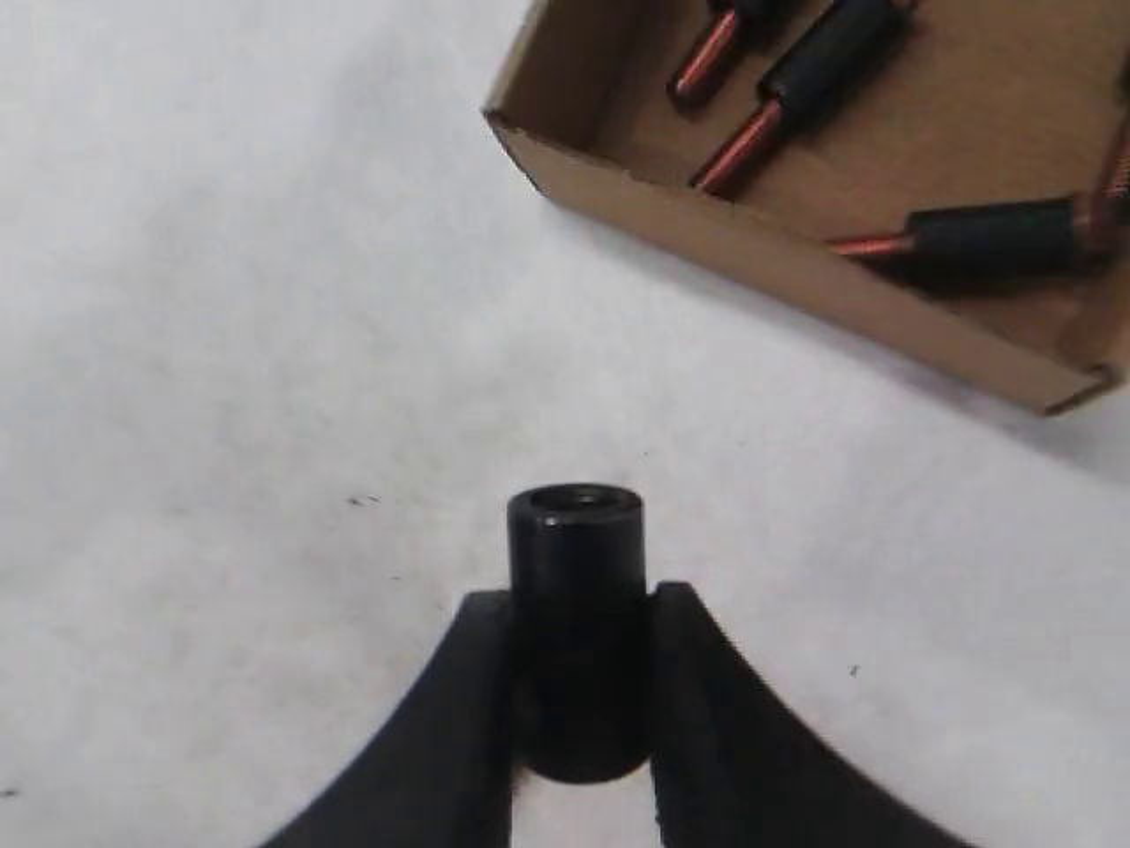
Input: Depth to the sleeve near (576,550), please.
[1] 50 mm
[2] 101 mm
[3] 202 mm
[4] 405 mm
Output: 2
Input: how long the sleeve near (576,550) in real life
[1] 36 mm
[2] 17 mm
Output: 1
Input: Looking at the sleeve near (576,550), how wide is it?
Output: 15 mm
